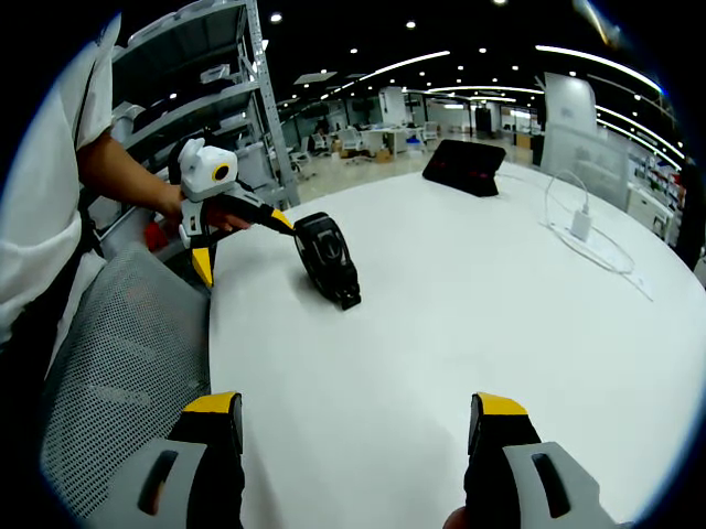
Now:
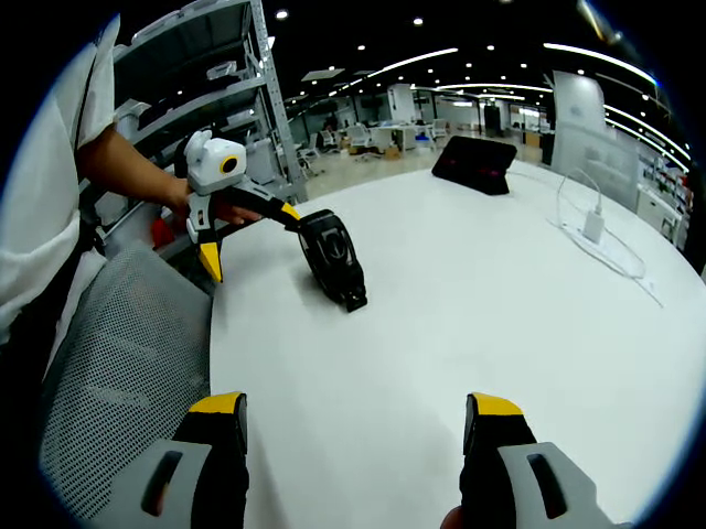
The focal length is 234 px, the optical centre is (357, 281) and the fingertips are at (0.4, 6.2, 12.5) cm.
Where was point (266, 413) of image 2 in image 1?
[261, 413]
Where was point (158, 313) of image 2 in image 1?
[157, 314]
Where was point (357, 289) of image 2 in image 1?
[351, 287]
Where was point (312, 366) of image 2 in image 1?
[309, 363]
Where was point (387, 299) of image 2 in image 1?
[382, 299]
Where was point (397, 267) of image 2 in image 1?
[391, 267]
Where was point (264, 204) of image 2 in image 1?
[254, 210]
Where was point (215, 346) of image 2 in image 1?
[213, 346]
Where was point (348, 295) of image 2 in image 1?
[342, 294]
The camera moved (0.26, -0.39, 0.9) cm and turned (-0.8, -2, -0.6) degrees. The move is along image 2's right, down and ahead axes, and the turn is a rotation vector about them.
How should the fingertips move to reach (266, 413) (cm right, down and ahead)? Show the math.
In image 1: (261, 413)
Lens distortion: too large to triangulate
Depth ≈ 15.5 cm
Right of the camera ≈ -7.3 cm
Down from the camera ≈ 10.6 cm
Offset = (right, down, depth) - fingertips = (-7.3, 10.6, 15.5) - (0.4, 6.2, 12.5) = (-7.7, 4.4, 3.0) cm
Is that point where the fingertips would close? no
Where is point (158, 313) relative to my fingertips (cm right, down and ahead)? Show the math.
In image 1: (157, 314)
Lens distortion: too large to triangulate
Depth ≈ 20.9 cm
Right of the camera ≈ -24.6 cm
Down from the camera ≈ 4.0 cm
Offset = (right, down, depth) - fingertips = (-24.6, 4.0, 20.9) - (0.4, 6.2, 12.5) = (-25.0, -2.2, 8.4) cm
Is that point where the fingertips would close? no
